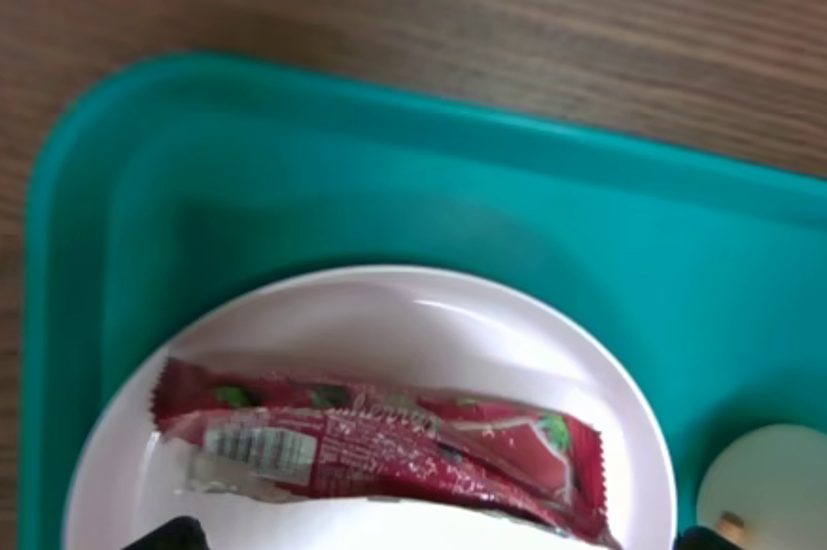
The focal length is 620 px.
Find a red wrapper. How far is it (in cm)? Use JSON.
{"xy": [330, 437], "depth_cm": 15.9}
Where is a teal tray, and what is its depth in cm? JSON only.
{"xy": [788, 295], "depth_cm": 20.7}
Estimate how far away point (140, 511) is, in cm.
19.3
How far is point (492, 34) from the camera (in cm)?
17.4
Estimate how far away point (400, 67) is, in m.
0.17
